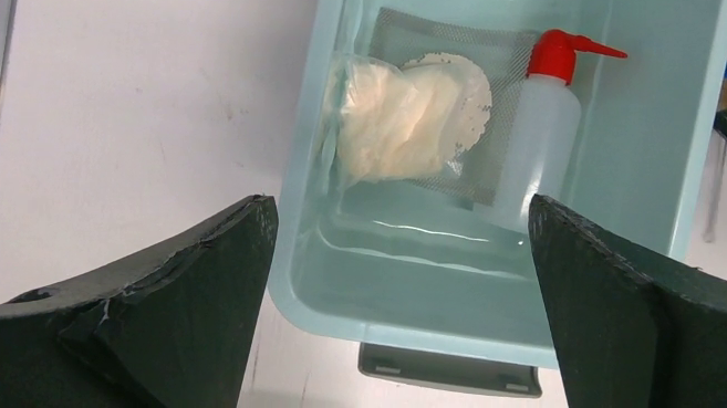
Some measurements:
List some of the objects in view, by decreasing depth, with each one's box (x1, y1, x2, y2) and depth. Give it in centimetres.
1. grey wire mesh: [371, 8, 539, 205], 37.4 cm
2. clear plastic bag: [337, 56, 480, 186], 33.9 cm

